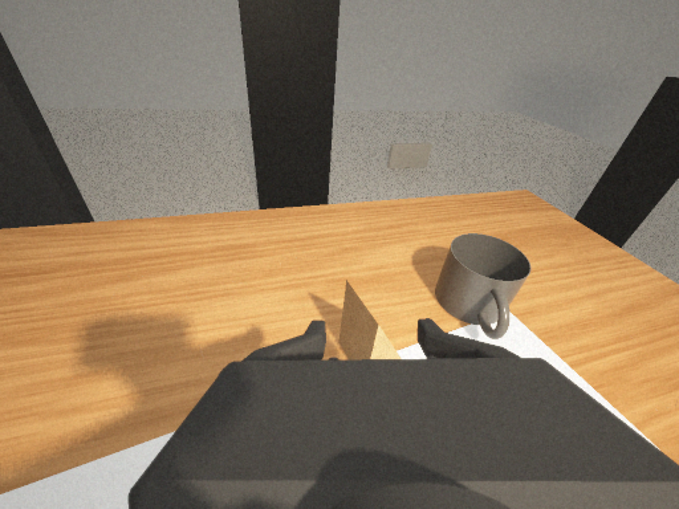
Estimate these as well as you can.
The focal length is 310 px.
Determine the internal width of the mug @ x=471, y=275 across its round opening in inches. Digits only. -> 3.2
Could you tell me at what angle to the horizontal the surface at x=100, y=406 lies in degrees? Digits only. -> 0
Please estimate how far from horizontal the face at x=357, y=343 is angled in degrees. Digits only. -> 90
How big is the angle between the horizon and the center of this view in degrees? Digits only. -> 38
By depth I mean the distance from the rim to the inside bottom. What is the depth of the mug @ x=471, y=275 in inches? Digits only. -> 2.6
